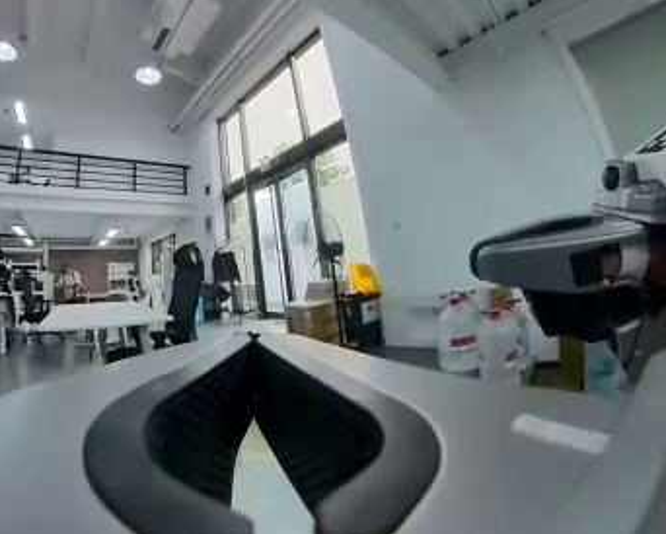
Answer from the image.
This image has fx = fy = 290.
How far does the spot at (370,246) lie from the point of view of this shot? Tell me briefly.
Its depth is about 10.8 feet.
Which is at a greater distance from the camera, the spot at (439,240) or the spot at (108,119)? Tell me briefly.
The spot at (108,119) is further away.
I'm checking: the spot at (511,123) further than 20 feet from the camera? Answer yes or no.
No
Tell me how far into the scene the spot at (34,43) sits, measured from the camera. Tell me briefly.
About 7.9 feet from the camera.
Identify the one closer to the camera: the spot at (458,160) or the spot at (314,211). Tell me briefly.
The spot at (458,160) is in front.
